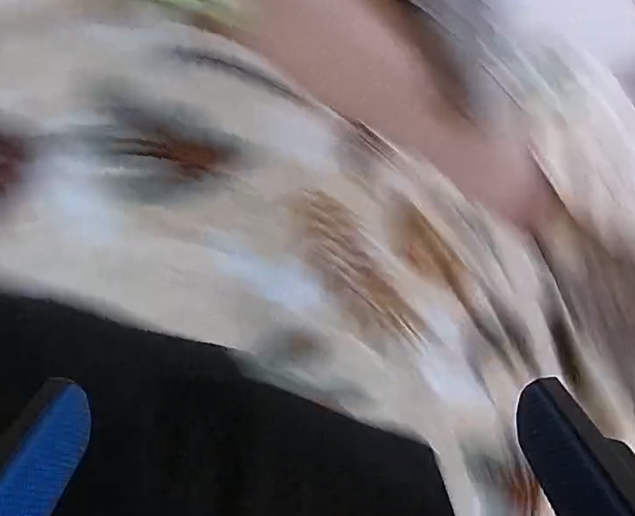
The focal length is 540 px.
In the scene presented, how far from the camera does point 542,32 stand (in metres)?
0.924

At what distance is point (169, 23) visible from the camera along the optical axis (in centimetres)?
45.1

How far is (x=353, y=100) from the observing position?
2.200ft

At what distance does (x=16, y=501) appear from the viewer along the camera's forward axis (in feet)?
0.250

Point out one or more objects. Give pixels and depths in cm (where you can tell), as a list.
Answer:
- patterned bedspread (243,199): 36.6 cm
- black pants (213,503)

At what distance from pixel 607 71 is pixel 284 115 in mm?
845

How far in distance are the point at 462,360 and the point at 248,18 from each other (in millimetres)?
399

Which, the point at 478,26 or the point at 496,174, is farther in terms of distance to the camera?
the point at 496,174

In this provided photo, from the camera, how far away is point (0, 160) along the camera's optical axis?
233mm

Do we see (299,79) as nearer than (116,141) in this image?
No

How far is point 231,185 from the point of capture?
1.205 ft

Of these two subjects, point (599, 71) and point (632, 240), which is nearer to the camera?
point (632, 240)

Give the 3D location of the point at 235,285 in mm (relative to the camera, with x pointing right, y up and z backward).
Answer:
(-47, -16, -305)

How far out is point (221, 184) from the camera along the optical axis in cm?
36.0

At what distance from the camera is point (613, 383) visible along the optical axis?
67.1 centimetres

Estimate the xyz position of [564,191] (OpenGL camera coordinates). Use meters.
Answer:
(0.407, 0.104, -0.818)

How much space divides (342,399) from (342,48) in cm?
46.8

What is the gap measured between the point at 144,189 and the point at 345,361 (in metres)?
0.165
